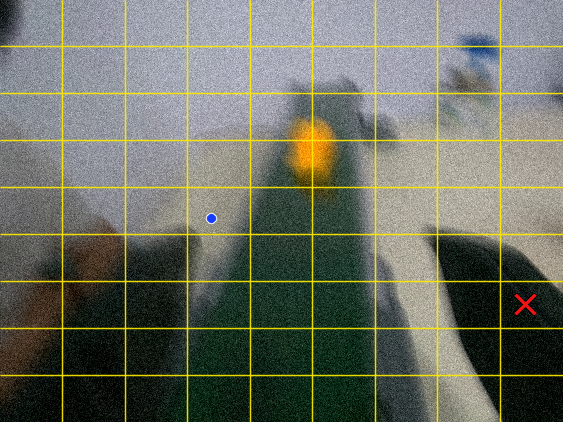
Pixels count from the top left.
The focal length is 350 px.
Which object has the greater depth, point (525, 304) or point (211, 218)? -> point (211, 218)
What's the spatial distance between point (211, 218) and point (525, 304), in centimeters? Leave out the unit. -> 37.7
